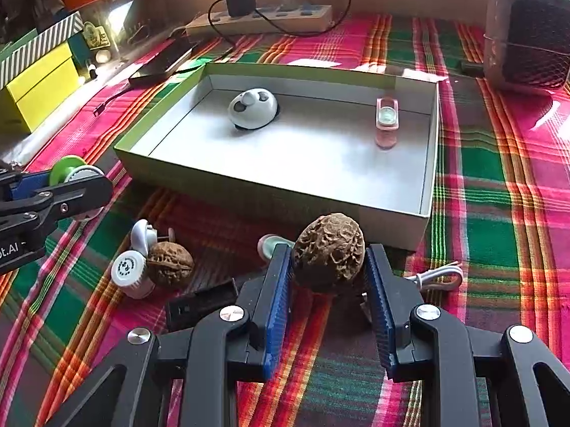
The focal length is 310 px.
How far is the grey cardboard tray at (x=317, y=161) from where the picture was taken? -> 0.237 m
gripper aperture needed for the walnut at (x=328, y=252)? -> 0.026 m
